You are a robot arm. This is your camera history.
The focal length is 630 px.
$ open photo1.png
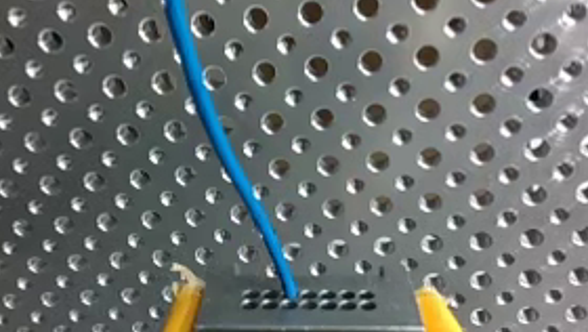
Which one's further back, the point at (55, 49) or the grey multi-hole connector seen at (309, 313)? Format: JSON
{"result": "point at (55, 49)"}

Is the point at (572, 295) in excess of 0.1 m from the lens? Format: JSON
{"result": true}

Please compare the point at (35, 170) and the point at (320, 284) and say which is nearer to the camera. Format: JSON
{"result": "point at (320, 284)"}

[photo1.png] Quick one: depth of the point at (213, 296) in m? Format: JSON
{"result_m": 0.108}

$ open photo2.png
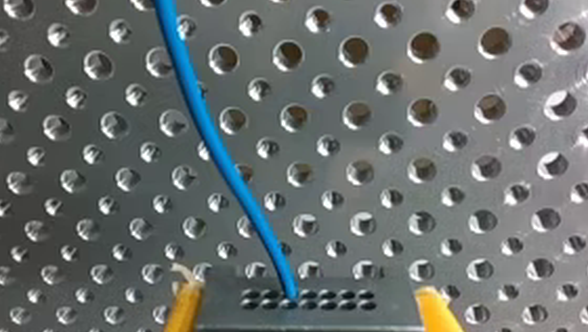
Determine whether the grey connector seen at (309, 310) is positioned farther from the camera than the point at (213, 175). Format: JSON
{"result": false}

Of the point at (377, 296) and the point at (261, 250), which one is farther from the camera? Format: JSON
{"result": "point at (261, 250)"}

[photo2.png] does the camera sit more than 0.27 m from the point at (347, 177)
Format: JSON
{"result": false}

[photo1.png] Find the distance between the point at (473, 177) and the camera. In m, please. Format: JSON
{"result_m": 0.248}

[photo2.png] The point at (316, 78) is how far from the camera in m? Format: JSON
{"result_m": 0.196}

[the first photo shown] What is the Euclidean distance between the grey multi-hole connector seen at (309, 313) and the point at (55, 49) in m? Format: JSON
{"result_m": 0.185}

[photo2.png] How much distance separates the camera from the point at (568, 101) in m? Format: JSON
{"result_m": 0.192}

